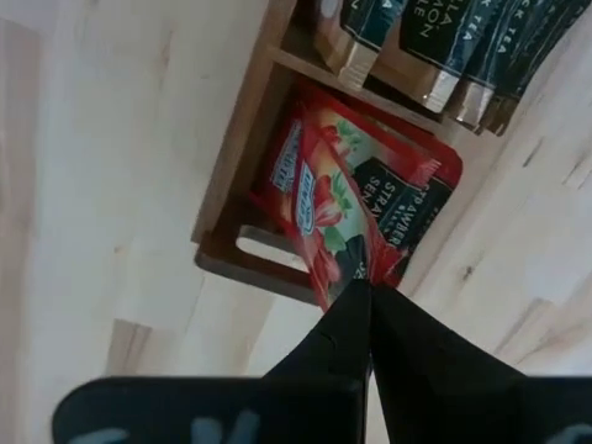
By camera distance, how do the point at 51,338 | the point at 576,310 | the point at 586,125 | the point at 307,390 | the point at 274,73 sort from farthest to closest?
the point at 51,338, the point at 576,310, the point at 586,125, the point at 274,73, the point at 307,390

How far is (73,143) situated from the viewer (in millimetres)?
203

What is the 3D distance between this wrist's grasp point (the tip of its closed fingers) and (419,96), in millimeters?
64

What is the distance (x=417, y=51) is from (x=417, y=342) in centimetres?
9.3

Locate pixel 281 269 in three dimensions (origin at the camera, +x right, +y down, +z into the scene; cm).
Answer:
(-0.5, 1.9, 16.4)

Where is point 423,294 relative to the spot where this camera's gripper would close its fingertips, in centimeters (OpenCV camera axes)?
(5.9, 2.5, 13.4)

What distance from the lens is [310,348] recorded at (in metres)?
0.067

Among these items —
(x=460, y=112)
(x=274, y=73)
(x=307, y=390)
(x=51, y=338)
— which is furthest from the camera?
(x=51, y=338)

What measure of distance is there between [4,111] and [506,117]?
0.709 ft

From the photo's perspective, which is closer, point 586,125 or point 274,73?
point 274,73

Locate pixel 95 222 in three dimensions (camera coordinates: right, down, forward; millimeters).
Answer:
(-107, 0, 224)

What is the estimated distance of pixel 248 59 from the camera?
0.181 m

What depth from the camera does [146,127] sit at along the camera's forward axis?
19.8 cm

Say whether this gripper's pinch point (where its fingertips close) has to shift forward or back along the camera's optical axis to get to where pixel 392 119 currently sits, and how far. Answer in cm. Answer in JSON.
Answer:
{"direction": "forward", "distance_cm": 3.3}

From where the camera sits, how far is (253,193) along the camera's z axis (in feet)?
0.583

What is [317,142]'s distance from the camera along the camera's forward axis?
0.147 metres

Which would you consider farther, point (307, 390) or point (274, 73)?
point (274, 73)

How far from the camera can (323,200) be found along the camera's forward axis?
0.445ft

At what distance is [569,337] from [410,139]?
21.7cm

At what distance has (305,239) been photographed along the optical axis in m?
0.143

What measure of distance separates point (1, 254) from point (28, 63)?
11.2cm

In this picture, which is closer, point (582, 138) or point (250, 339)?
point (582, 138)

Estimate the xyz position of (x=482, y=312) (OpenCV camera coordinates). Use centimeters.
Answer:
(12.1, 5.8, 24.7)

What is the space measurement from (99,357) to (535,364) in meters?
0.300

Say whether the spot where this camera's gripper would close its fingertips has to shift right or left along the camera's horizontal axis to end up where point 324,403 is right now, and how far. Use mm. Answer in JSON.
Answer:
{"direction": "left", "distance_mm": 17}

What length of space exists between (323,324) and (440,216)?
16.0 cm

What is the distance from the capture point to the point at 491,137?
0.194 meters
